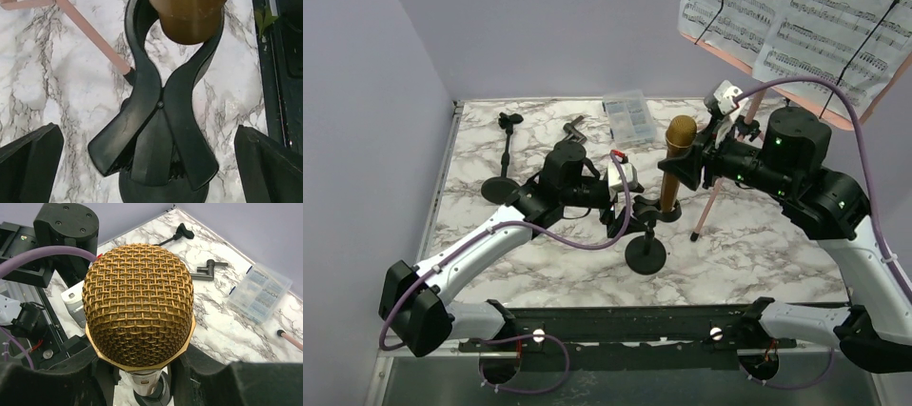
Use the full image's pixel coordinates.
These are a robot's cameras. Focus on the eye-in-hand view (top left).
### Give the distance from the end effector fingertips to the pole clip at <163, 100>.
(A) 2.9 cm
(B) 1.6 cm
(A)

